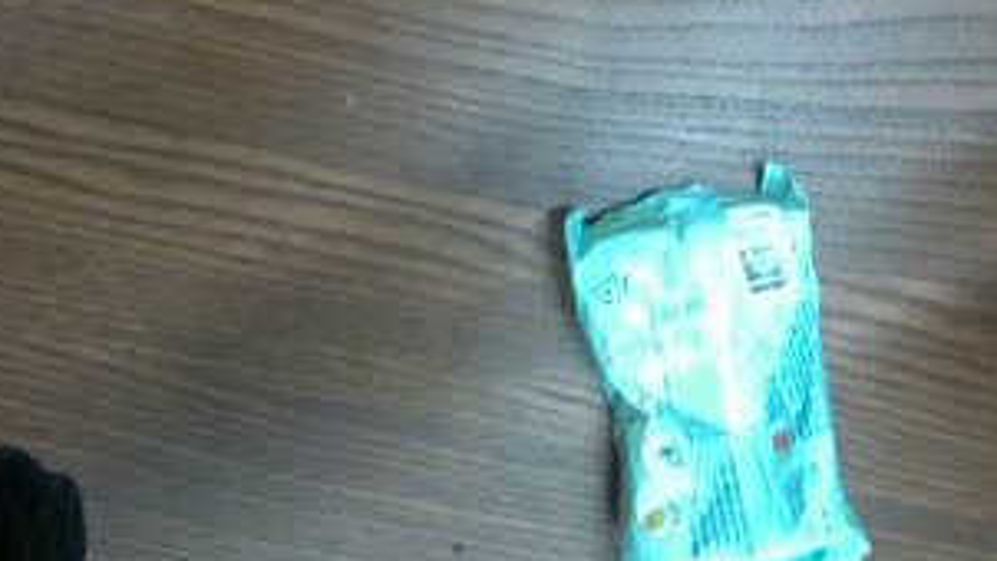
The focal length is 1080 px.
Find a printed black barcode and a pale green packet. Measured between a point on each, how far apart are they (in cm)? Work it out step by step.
Printed black barcode: at (751, 219), depth ≈ 32.4 cm
Pale green packet: at (694, 259), depth ≈ 31.9 cm
Gap in the image plane ≈ 2.1 cm
Depth gap = 32.4 - 31.9 = 0.5 cm
Total distance = sqrt(gap in the image plane^2 + depth gap^2) = sqrt(2.1^2 + 0.5^2) = 2.2 cm
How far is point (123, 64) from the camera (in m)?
0.328
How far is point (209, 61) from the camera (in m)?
0.331
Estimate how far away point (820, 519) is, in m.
0.318
